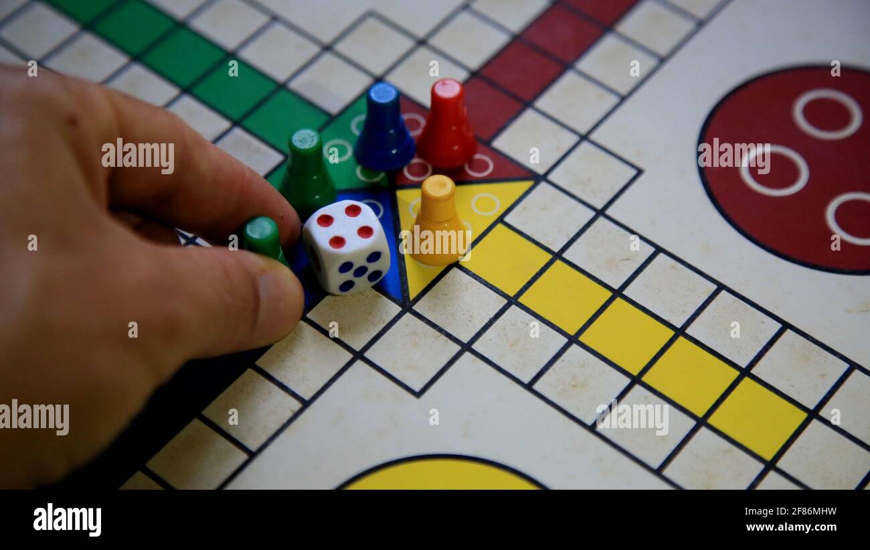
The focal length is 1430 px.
Tell me how long the red pawn seen at [447, 128] is, end to end.
0.023 m
Planning a pinch grasp on the red pawn seen at [447, 128]: how wide is it?
0.012 m
Can you measure the small green pawn seen at [307, 175] to the red pawn seen at [447, 128]?
0.038 m
